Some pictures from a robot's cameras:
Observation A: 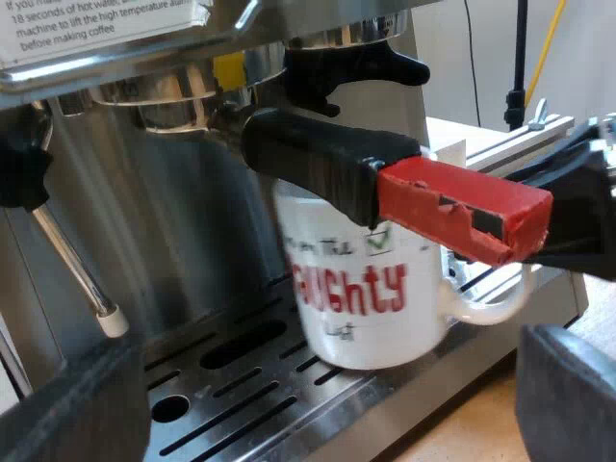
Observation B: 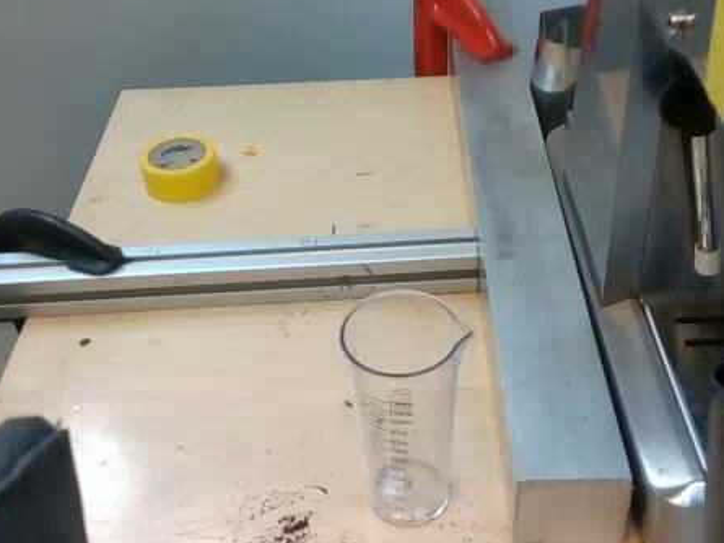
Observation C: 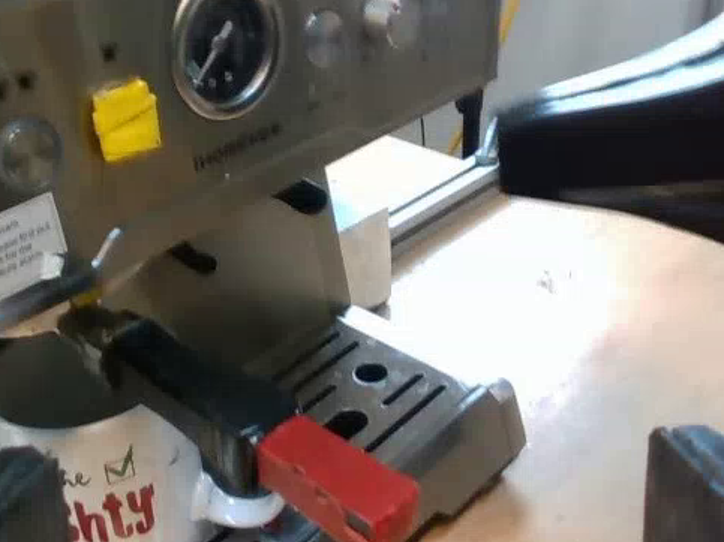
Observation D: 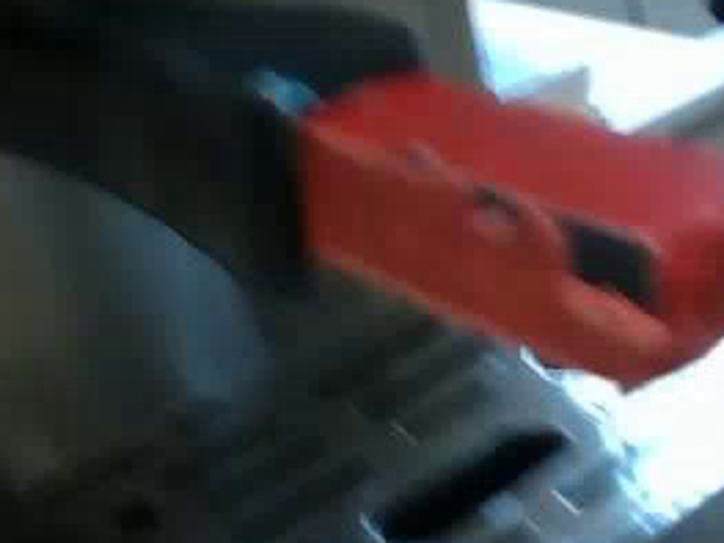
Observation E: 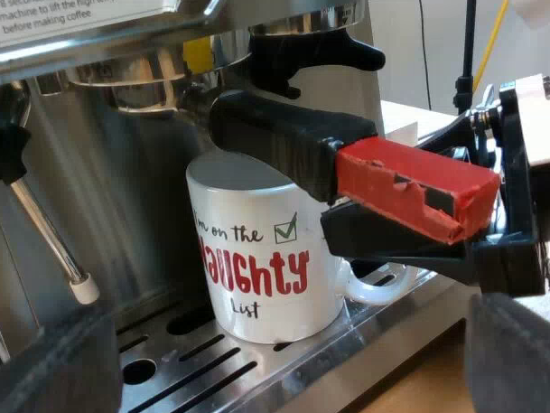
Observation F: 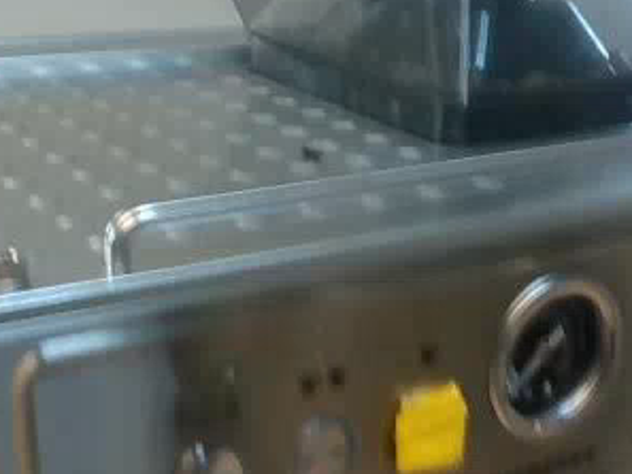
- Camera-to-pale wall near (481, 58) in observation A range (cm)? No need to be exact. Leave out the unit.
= 154
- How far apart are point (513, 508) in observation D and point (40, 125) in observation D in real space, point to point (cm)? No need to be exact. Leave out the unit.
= 18
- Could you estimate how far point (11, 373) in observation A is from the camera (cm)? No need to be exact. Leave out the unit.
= 34
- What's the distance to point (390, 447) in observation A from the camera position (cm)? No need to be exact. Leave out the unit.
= 32
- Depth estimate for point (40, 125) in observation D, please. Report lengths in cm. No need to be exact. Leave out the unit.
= 21
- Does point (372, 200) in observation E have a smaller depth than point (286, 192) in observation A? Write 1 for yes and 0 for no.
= 1
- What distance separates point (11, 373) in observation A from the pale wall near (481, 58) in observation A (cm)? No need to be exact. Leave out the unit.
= 146
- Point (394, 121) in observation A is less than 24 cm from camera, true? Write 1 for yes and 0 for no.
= 0
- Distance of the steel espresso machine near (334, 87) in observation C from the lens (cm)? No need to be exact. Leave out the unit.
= 34
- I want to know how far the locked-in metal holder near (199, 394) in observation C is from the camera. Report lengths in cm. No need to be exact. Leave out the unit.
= 28
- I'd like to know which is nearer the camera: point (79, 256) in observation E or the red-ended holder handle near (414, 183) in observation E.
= red-ended holder handle near (414, 183) in observation E
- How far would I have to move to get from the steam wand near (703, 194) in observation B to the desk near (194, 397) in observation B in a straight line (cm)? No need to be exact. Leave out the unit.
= 29
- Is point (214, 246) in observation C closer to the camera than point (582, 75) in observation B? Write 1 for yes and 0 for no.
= 1
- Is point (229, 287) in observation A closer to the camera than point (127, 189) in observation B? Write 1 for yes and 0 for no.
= 1
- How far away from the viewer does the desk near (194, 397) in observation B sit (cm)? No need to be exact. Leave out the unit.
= 55
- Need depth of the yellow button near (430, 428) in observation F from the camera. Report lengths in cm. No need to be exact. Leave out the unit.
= 32
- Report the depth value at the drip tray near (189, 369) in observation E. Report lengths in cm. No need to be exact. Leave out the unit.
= 30
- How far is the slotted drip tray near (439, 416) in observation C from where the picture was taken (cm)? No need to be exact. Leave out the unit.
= 47
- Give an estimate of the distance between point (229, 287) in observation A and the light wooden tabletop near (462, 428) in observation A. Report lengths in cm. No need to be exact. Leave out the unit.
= 16
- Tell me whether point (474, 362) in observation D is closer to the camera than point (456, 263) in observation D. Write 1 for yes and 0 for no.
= 0
